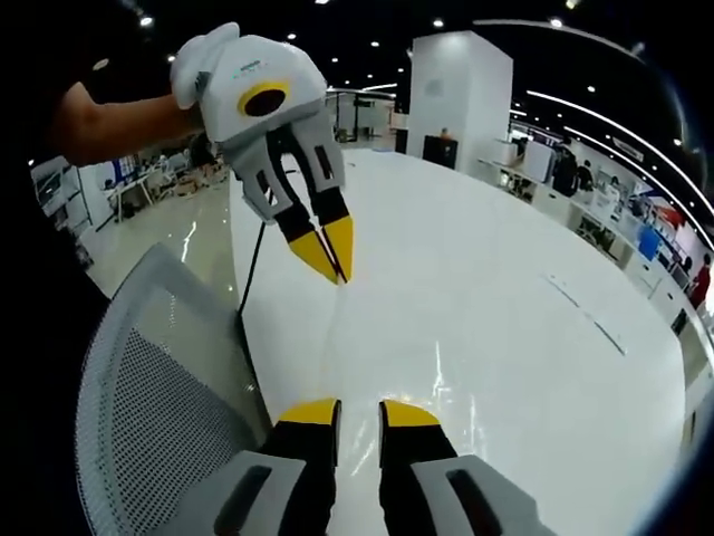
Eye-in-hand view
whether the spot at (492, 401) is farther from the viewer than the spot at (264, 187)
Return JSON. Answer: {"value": true}
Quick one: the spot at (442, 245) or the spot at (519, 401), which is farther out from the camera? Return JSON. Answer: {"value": "spot at (442, 245)"}
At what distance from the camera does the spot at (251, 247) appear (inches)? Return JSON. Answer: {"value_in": 17.8}
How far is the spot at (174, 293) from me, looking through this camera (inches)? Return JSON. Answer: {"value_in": 9.1}
